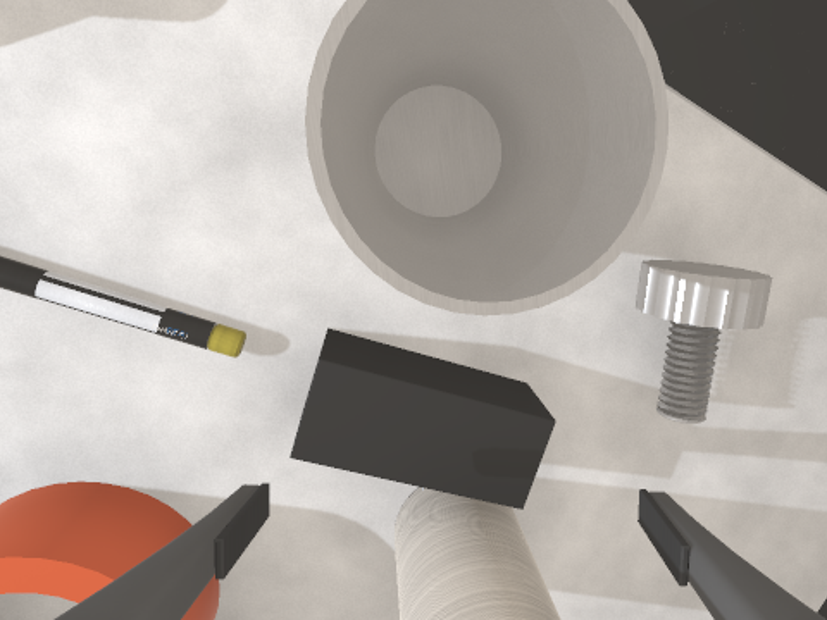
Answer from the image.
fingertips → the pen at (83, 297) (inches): 6
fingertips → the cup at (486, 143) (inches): 5
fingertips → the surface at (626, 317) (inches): 5
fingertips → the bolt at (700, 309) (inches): 4
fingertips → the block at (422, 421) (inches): 2
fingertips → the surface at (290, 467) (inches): 4
